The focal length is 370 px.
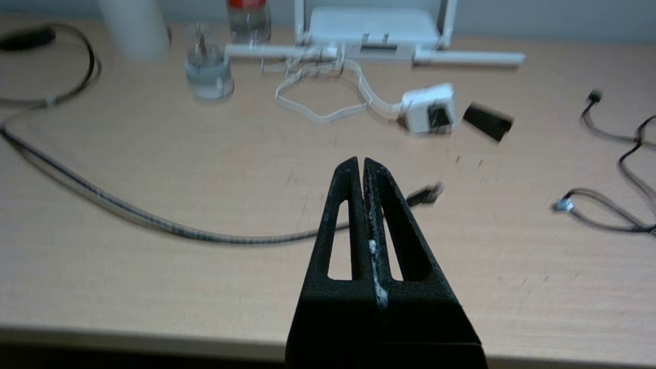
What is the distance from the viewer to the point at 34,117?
0.484m

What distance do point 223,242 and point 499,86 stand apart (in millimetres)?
464

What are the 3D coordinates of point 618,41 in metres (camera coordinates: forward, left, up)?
(0.683, -0.548, 0.270)

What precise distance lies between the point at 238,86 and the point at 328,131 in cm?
17.1

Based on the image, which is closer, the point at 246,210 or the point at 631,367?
the point at 631,367

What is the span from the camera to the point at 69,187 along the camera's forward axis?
0.397 metres

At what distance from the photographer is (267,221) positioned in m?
0.369

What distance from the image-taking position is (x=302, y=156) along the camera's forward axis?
0.438m

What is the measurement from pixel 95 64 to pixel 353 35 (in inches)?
16.36

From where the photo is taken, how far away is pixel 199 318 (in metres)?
0.297

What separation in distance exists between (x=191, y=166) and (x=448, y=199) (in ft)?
0.954

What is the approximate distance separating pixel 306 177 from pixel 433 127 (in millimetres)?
176

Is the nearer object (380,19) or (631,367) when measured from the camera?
(631,367)

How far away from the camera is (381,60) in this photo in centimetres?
60.3

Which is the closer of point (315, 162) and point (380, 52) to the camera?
point (315, 162)

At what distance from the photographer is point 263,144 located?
1.482 ft

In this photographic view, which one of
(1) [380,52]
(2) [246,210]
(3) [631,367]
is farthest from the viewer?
(1) [380,52]

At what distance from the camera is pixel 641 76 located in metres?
0.591

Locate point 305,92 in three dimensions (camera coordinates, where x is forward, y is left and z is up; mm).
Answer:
(534, 32, 133)

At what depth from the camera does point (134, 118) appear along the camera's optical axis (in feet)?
1.585

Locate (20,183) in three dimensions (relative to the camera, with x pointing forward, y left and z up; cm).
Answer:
(40.0, 33.8, 0.1)

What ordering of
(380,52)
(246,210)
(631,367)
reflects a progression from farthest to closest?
(380,52) → (246,210) → (631,367)

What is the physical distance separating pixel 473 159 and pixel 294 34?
1.337ft
